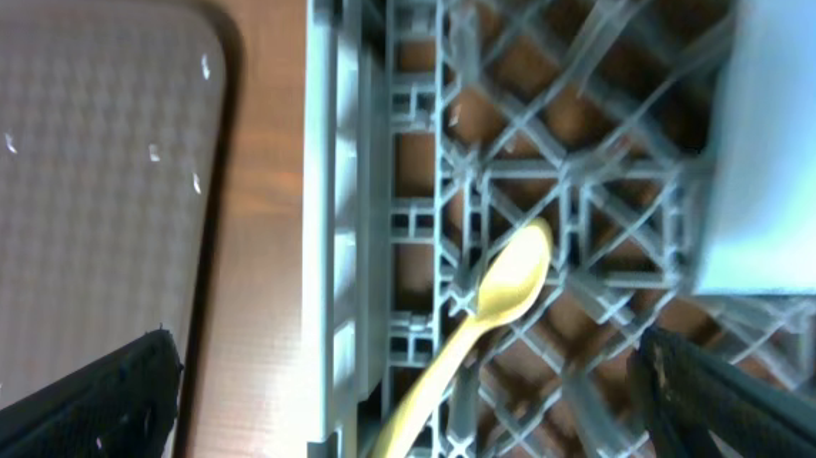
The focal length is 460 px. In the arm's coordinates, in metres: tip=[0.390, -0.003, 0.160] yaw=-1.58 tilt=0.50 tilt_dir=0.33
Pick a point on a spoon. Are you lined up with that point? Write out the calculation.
Spoon: at (514, 277)
Where the gripper would land: (451, 276)
Gap right in the picture ≈ 0.031 m
Gap up in the picture ≈ 0.003 m
Picture right, in the arm's axes = (cos(yaw), sin(yaw)) = (cos(-1.58), sin(-1.58)) = (-0.009, -1.000)
Picture up, in the arm's axes = (-sin(yaw), cos(yaw)) = (1.000, -0.009)
Move = gap right * picture right + gap up * picture up = 0.031 * (-0.009, -1.000) + 0.003 * (1.000, -0.009) = (0.003, -0.031) m
New position = tip + move = (0.390, -0.003) + (0.003, -0.031) = (0.393, -0.034) m
Distance to move = sqrt(0.003^2 + (-0.031)^2) = 0.031 m
Lined up (within 0.02 m)? 0.031 >= 0.02, so no
